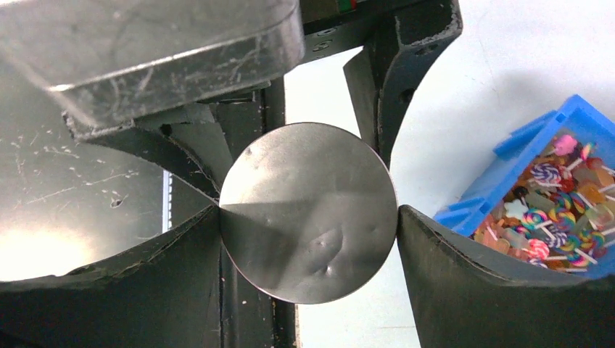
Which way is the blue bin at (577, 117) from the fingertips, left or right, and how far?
For the blue bin at (577, 117): 29.1 cm to the right.
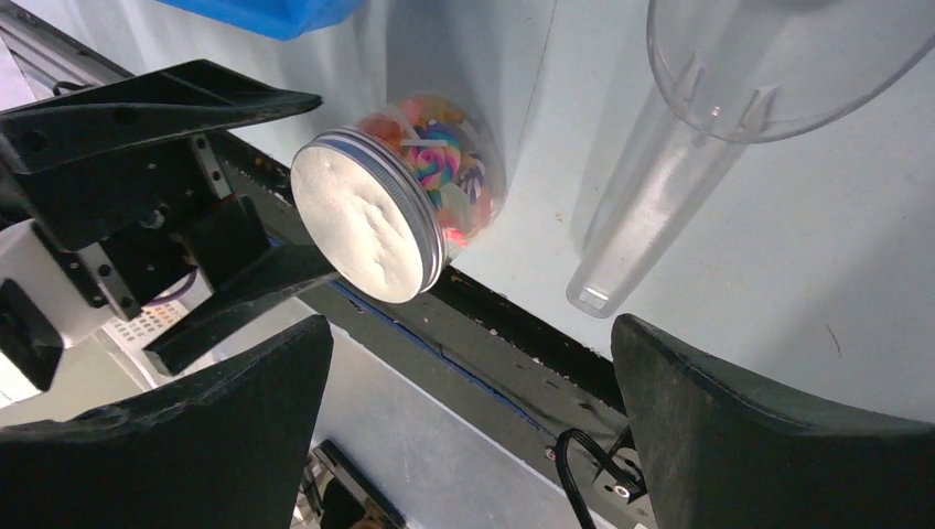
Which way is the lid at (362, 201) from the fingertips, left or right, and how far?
For the lid at (362, 201): 4.5 cm to the left.
